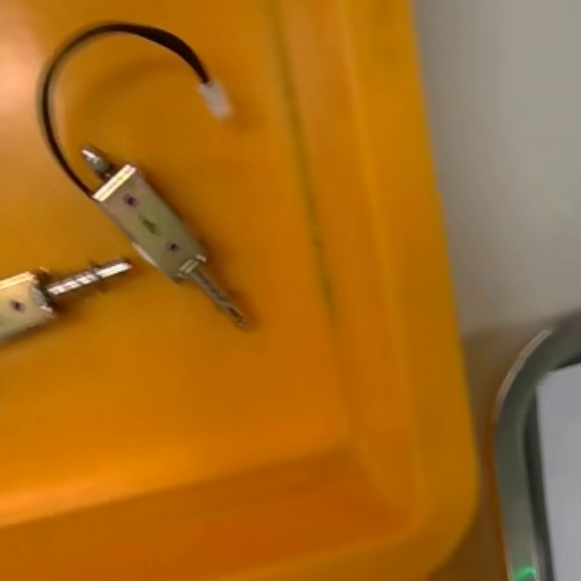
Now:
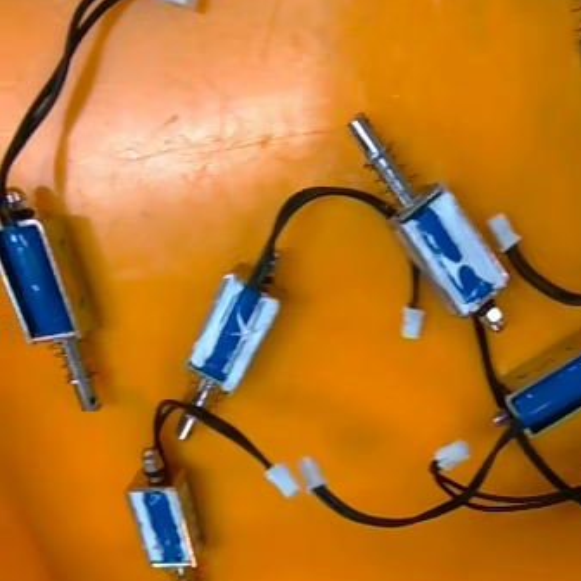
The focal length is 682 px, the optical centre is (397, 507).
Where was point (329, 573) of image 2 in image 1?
out of view
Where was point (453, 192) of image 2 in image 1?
out of view
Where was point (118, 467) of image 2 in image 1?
out of view
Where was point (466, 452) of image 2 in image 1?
out of view
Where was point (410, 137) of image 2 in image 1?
out of view
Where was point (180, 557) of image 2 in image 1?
out of view
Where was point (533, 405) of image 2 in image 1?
out of view
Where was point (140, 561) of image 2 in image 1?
out of view
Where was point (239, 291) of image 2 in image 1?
out of view
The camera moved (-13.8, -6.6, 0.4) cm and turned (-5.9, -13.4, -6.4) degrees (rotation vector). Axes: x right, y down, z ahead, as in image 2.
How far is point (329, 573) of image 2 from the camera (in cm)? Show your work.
In image 1: out of view, so can't triangulate
Estimated depth: about 23.1 cm
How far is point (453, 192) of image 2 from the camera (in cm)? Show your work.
In image 1: out of view, so can't triangulate
Estimated depth: about 17.4 cm
